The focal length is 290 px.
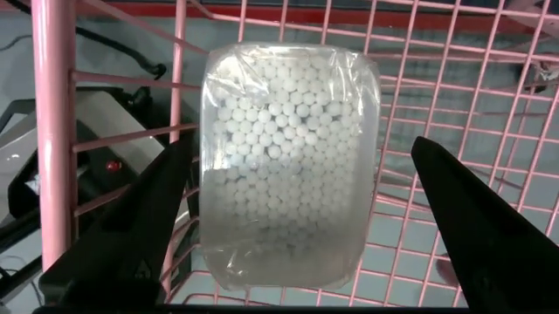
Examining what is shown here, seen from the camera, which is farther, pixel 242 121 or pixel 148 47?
pixel 148 47

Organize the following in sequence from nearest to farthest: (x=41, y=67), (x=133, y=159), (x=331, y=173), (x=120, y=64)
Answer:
1. (x=41, y=67)
2. (x=331, y=173)
3. (x=133, y=159)
4. (x=120, y=64)

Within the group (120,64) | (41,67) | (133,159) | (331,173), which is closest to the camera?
(41,67)

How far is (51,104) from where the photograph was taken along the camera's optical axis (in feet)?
0.270

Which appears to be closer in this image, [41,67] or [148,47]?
[41,67]

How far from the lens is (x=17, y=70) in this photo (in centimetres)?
95.8

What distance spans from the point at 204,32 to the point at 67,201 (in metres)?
0.813

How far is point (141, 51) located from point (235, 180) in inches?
35.70

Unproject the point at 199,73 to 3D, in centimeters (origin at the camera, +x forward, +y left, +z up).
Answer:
(84.6, 22.9, 24.6)

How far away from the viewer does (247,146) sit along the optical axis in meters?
0.109

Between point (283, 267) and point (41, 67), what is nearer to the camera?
point (41, 67)

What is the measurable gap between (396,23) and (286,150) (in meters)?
0.635

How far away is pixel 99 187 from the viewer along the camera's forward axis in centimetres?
69.3

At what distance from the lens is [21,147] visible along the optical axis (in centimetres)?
66.9

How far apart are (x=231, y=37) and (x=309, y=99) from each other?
2.521 ft

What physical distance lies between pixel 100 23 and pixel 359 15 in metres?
0.761

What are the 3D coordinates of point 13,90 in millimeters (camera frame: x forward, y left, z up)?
(986, 914, 230)

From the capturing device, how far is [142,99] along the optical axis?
0.688 meters

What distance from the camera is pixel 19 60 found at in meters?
0.946

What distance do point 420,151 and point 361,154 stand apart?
34 mm

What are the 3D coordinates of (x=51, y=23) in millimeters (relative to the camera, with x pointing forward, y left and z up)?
(78, 62, 37)

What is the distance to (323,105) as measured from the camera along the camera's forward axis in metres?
0.105

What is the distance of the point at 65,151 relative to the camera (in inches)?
3.41
